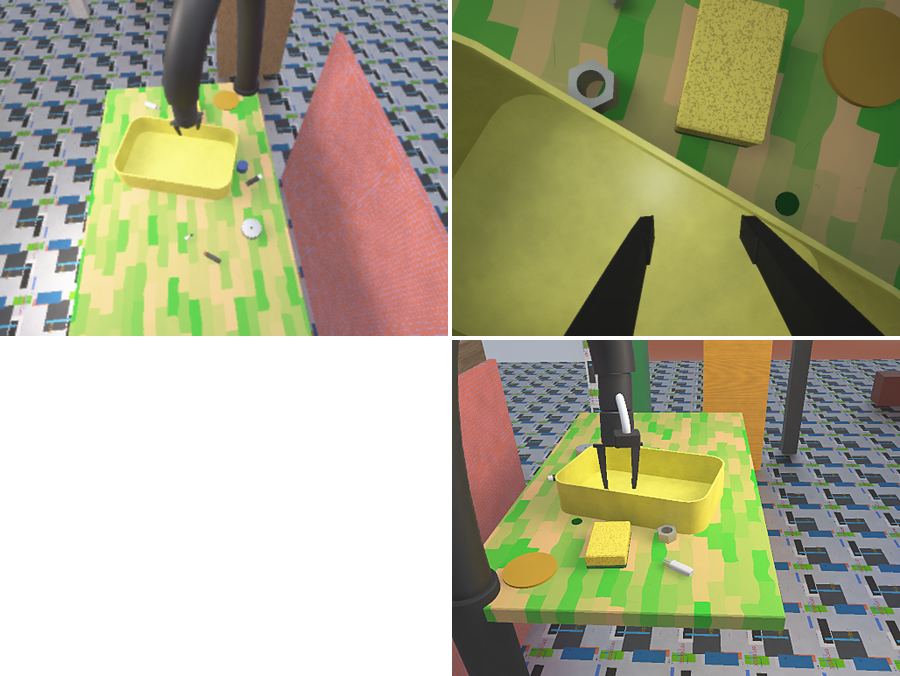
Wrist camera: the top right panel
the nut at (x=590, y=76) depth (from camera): 14.6 cm
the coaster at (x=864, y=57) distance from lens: 16.6 cm
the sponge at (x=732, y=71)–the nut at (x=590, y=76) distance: 10.7 cm
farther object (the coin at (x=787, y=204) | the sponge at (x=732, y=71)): The coin
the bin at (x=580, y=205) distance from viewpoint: 15.1 cm
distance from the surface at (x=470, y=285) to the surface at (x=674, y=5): 27.6 cm
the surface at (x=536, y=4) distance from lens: 15.2 cm
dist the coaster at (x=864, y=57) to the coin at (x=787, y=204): 14.5 cm
